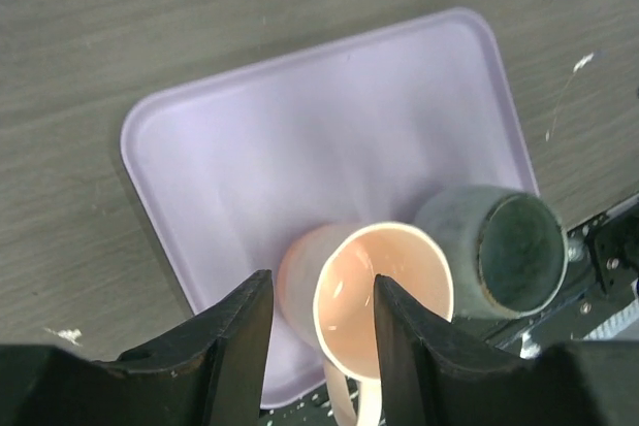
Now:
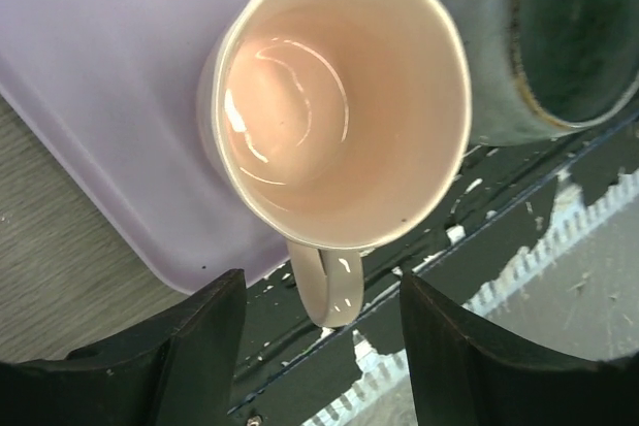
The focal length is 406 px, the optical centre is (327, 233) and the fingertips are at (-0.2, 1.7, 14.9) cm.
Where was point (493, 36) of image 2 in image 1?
[467, 259]
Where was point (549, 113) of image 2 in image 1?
[502, 305]
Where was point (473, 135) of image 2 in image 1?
[455, 311]
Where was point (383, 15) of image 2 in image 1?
[405, 247]
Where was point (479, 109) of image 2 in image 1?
[459, 297]
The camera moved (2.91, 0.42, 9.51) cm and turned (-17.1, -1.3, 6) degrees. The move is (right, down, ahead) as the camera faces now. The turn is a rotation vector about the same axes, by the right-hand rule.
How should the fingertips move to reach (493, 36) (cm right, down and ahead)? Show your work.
Match in image 1: (467, 259)
Lens distortion: small
Without the rotation = (467, 259) rotated by (17.1, 1.3, -6) degrees = (478, 120)
Shift in y = 120 - 36 = 84 px
Pixels from centre = 120 - 233 = -113 px
Depth = (focal length * move down - pixels from centre * move ahead) / shift = (406 * 0.42 - (-113) * 9.51) / 84 = (170.52 - (-1074.63)) / 84 = 1245.15 / 84 = 14.8 cm
Right of the camera = (x - centre x) * depth / focal length = (493 - 327) * 14.8 / 406 = 6.1 cm
Down from the camera = (y - centre y) * depth / focal length = (36 - 233) * 14.8 / 406 = -7.2 cm
Offset = (right, down, depth) - fingertips = (6.1, -7.2, 14.8) - (-0.2, 1.7, 14.9) = (6.3, -8.9, -0.1) cm
Is that point where the fingertips would close? no
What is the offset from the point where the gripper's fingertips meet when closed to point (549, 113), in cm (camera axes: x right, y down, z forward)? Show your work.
Match in image 1: (502, 305)
Lens distortion: small
Without the rotation = (502, 305) rotated by (17.1, 1.3, -6) degrees = (513, 164)
Shift in y = 164 - 113 = 51 px
Pixels from centre = 164 - 233 = -69 px
Depth = (focal length * move down - pixels from centre * move ahead) / shift = (406 * 0.42 - (-69) * 9.51) / 51 = (170.52 - (-656.19)) / 51 = 826.71 / 51 = 16.2 cm
Right of the camera = (x - centre x) * depth / focal length = (549 - 327) * 16.2 / 406 = 8.9 cm
Down from the camera = (y - centre y) * depth / focal length = (113 - 233) * 16.2 / 406 = -4.8 cm
Offset = (right, down, depth) - fingertips = (8.9, -4.8, 16.2) - (-0.2, 1.7, 14.9) = (9.1, -6.5, 1.3) cm
Is that point where the fingertips would close? no
